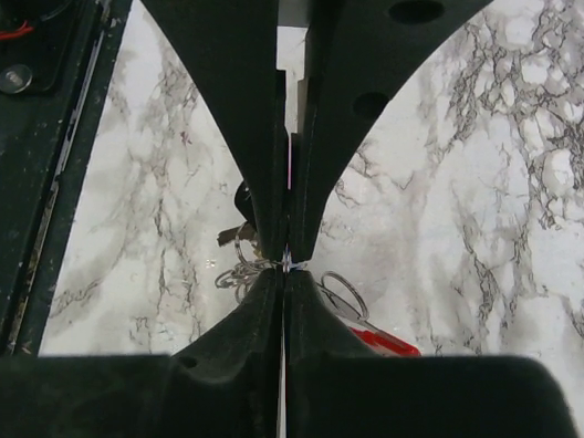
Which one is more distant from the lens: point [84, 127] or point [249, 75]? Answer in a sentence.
Of the two, point [84, 127] and point [249, 75], the farther is point [84, 127].

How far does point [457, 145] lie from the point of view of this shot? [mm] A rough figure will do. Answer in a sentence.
In this image, the depth of point [457, 145] is roughly 333 mm.

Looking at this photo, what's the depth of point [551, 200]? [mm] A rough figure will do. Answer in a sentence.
Point [551, 200] sits 310 mm from the camera.

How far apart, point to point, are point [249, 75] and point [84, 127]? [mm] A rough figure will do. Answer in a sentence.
Point [249, 75] and point [84, 127] sit about 337 mm from each other.

